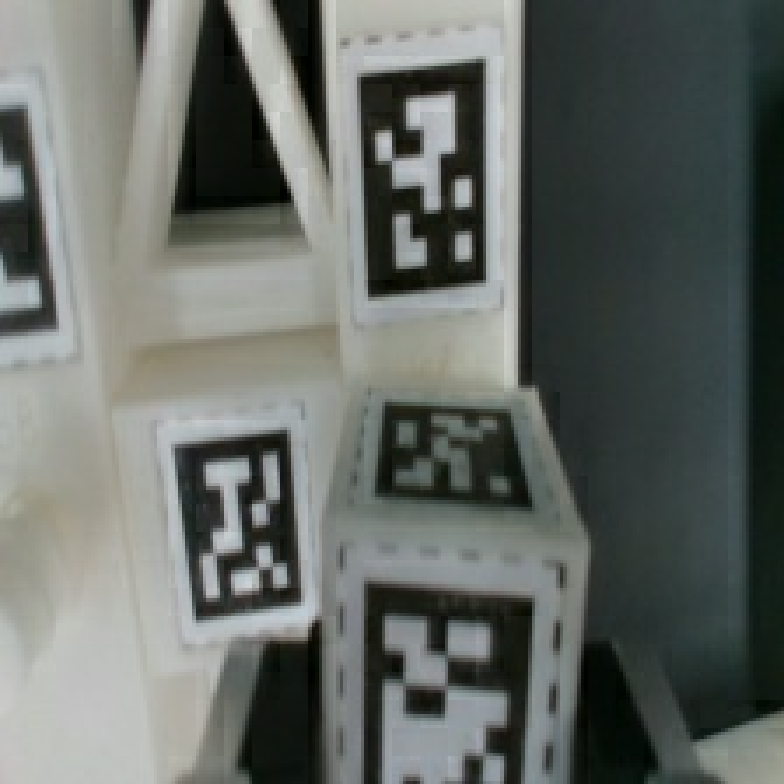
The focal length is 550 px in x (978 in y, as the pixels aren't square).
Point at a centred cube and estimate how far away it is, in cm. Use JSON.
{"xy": [456, 544], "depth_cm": 6.6}
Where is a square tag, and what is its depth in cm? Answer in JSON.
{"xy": [421, 113], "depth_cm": 8.7}
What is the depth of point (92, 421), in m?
0.092
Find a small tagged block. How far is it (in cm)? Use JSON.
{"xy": [36, 313], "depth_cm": 9.0}
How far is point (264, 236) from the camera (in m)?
0.101
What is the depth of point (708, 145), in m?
0.187
